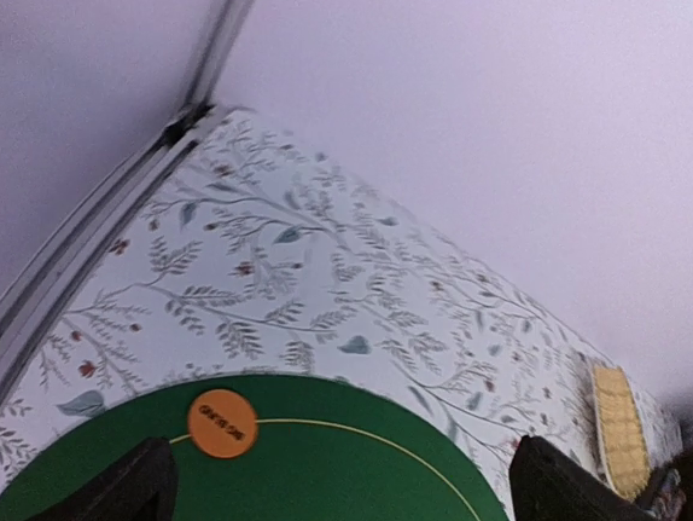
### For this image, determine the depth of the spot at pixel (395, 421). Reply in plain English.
Estimated at 0.33 m.

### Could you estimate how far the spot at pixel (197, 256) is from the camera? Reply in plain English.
0.32 m, roughly.

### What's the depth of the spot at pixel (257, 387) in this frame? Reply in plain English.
Depth: 0.29 m.

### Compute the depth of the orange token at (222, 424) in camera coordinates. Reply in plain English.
Somewhere near 0.26 m.

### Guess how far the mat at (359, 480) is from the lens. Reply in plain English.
The depth is 0.29 m.

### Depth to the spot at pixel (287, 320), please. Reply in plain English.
Estimated at 0.33 m.

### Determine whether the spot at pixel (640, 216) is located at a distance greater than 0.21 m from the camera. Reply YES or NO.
YES

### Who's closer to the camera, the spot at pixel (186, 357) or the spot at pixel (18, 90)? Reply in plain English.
The spot at pixel (18, 90) is nearer the lens.

